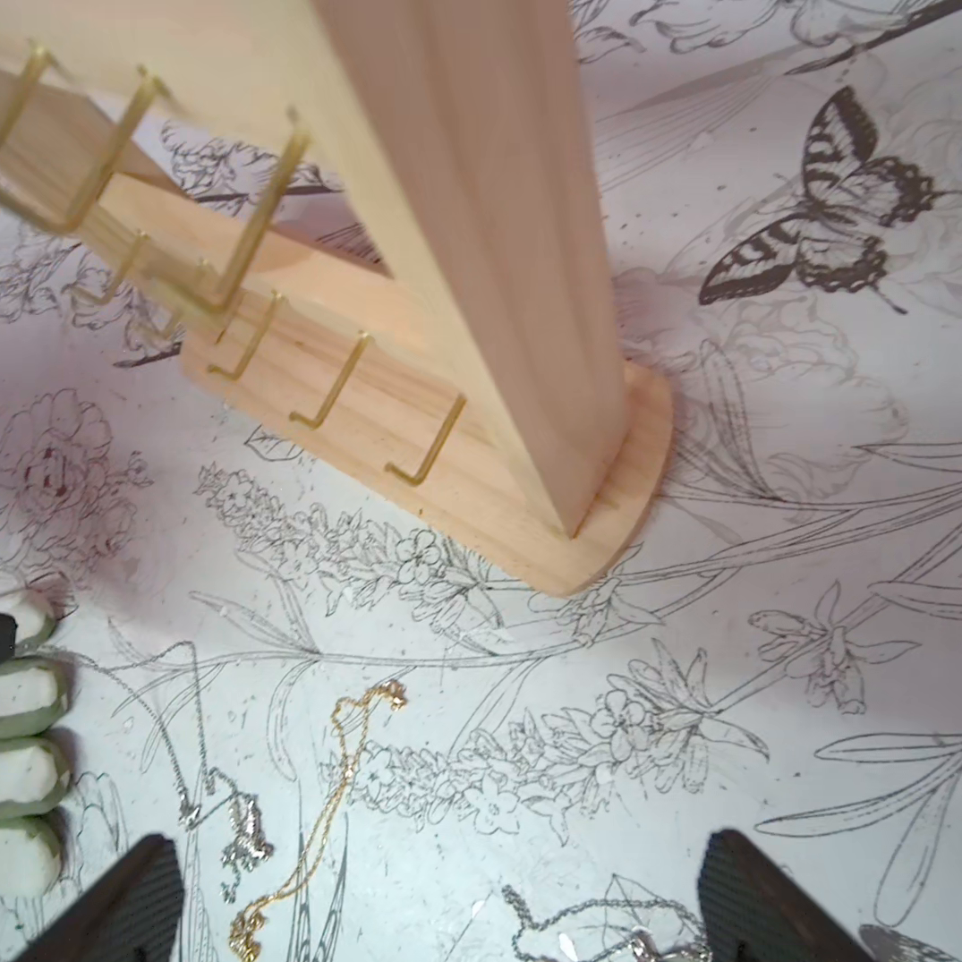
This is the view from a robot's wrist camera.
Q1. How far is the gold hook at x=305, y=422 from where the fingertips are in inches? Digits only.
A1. 8.3

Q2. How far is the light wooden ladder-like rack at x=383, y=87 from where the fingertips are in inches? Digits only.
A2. 3.9

